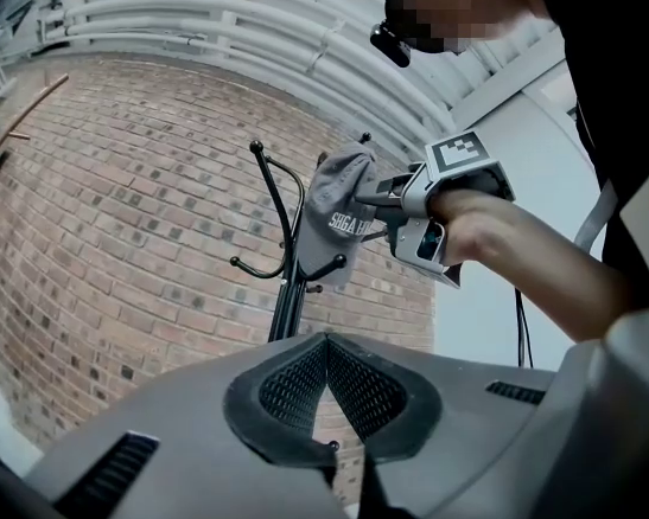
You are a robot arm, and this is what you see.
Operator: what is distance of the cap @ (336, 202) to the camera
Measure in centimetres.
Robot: 26.9 centimetres
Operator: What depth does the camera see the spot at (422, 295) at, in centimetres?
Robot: 94.2 centimetres
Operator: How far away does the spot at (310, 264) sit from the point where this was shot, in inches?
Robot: 12.3 inches
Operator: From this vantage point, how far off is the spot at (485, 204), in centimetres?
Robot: 12.8 centimetres
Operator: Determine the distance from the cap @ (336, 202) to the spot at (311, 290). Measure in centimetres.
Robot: 24.6 centimetres
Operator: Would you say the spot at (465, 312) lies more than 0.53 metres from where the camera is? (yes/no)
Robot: yes
